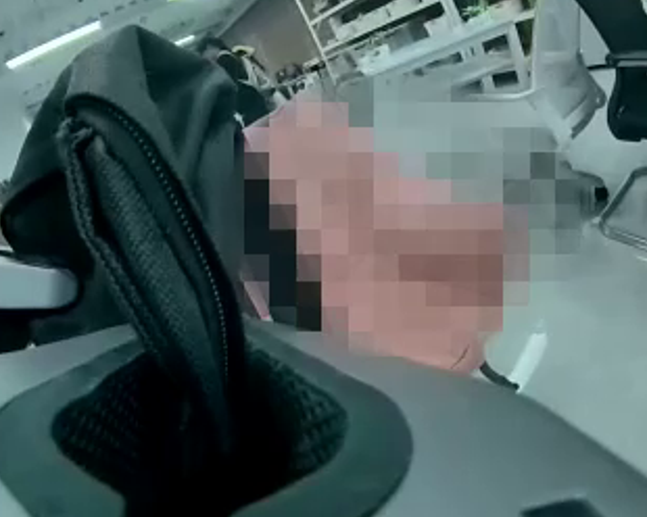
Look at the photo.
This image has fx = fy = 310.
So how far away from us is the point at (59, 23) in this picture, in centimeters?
220.7cm

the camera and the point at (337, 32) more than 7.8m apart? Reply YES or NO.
NO

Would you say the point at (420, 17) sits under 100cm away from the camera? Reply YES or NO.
NO

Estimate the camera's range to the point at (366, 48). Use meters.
3.593m

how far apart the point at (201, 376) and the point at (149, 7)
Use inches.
203.4in

